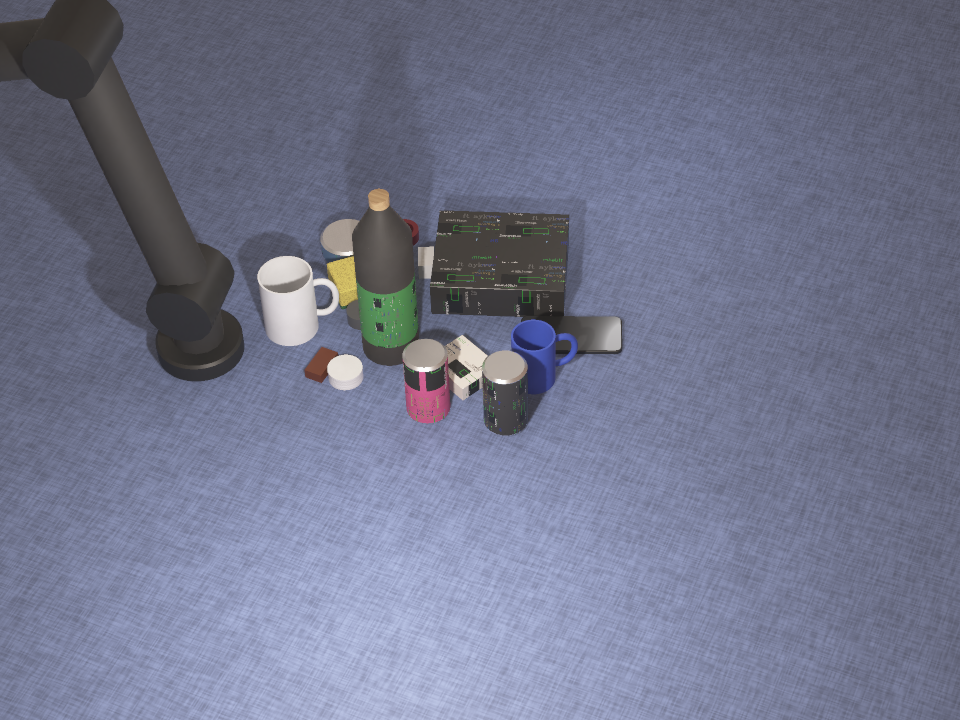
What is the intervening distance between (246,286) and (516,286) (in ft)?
1.443

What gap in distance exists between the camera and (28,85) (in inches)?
141.01

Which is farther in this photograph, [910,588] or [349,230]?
[349,230]

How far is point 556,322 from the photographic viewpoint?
123.60 inches

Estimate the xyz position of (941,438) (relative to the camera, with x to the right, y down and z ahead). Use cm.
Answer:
(67.7, 11.5, 296.9)

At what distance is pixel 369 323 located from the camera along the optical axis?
304.1cm

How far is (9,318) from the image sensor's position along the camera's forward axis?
3.187 metres

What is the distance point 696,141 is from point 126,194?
1.050 m

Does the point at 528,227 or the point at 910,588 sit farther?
the point at 528,227

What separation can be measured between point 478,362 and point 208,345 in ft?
1.347

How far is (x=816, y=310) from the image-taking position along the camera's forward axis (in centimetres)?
315.4

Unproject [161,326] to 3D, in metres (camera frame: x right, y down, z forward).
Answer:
(-0.475, -0.050, 3.021)

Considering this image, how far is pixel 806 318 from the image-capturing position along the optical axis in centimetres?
314.3

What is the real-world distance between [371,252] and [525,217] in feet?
1.260

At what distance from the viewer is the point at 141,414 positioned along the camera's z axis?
3042mm

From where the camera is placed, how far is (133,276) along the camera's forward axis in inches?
127.75

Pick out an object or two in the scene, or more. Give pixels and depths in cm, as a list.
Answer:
- can [426, 380]: 294.0 cm
- mug [291, 300]: 306.0 cm

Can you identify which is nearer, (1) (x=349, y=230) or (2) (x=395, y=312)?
(2) (x=395, y=312)
